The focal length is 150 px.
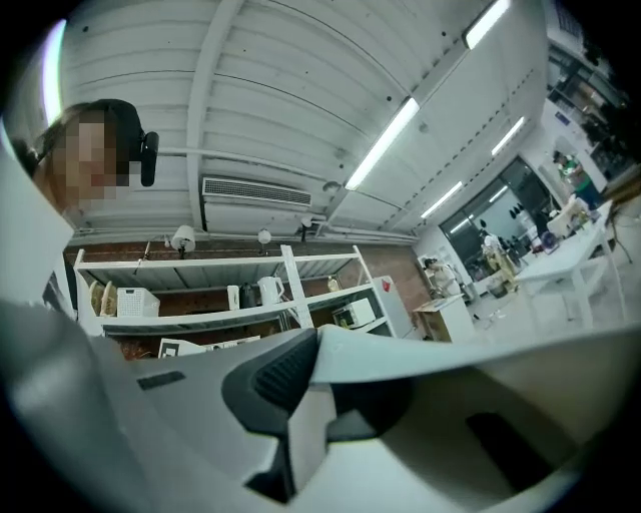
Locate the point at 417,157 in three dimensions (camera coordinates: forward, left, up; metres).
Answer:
(2.004, -1.621, 1.584)

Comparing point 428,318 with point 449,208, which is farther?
point 449,208

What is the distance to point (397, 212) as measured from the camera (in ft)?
11.041

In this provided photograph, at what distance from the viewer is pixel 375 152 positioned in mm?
1345

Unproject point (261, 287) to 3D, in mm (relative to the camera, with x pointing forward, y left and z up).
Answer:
(1223, 492, -291)

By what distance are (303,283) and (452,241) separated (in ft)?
15.099

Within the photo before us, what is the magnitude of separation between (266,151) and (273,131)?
23.2 centimetres

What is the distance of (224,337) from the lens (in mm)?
1279

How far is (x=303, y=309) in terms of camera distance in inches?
47.13

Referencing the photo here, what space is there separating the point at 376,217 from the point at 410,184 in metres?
1.036

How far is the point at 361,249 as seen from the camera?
320.8 centimetres

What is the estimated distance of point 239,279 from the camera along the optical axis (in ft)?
4.815

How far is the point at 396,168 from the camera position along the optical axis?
2.137 metres

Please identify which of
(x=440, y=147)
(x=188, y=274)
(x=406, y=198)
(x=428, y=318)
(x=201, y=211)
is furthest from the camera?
(x=406, y=198)

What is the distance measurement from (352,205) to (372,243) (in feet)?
4.218

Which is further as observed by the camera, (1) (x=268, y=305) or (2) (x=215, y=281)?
(2) (x=215, y=281)

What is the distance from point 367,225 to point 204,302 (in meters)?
3.432

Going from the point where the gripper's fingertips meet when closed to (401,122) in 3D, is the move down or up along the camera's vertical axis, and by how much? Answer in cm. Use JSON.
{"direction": "up", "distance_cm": 131.2}

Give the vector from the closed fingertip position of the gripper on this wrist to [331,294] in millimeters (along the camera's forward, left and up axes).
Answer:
(1309, -116, -342)

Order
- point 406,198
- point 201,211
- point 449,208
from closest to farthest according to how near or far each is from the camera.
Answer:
point 201,211 < point 406,198 < point 449,208

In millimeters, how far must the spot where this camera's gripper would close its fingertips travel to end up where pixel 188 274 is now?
1501

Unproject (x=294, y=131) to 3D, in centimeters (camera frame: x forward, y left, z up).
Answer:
(130.4, 25.5, 125.5)

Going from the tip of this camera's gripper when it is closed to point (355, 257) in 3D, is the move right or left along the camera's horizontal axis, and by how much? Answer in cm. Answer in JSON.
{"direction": "right", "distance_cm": 45.5}

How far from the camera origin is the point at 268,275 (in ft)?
5.290

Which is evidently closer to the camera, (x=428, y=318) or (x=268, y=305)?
(x=268, y=305)

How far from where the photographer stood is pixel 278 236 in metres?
2.130

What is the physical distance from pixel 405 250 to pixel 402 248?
6.00 inches
